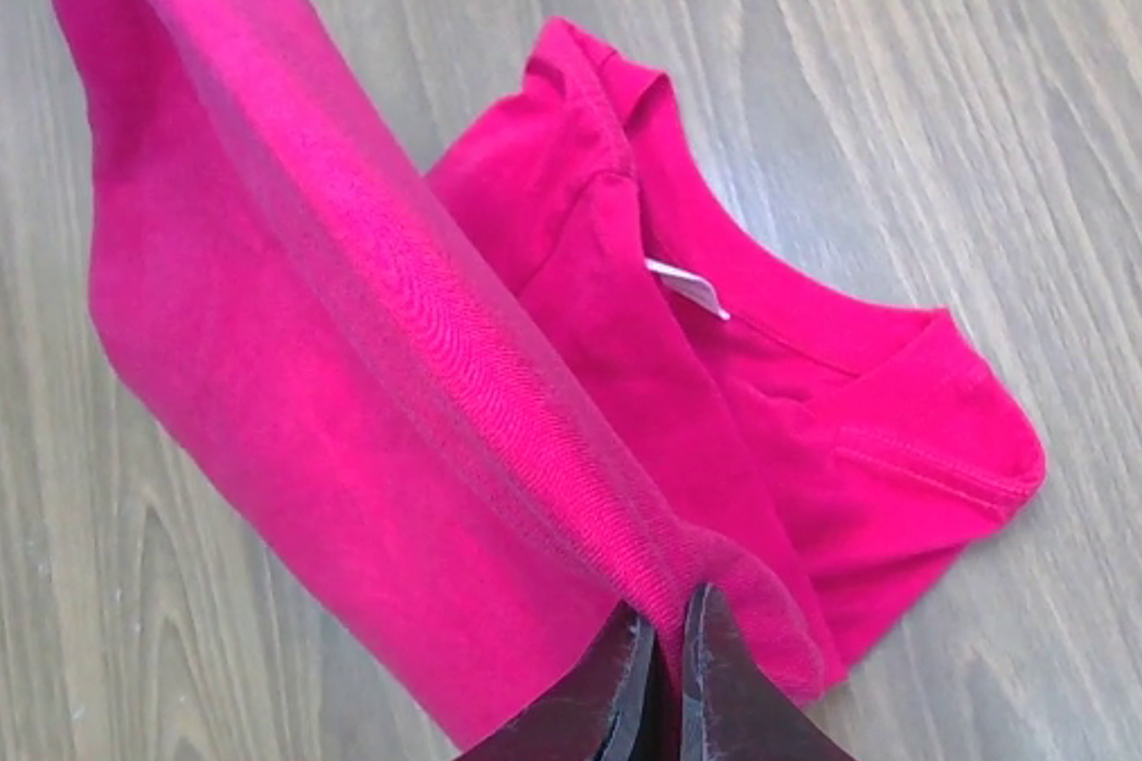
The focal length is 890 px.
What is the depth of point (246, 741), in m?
0.320
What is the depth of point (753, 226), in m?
0.333
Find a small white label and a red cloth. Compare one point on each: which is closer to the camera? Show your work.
Small white label: pixel (685, 282), depth ~ 30.5 cm
Red cloth: pixel (440, 381), depth ~ 14.2 cm
Compare the depths: 14.2 < 30.5
Closer to the camera: red cloth
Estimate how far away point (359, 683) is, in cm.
31.9
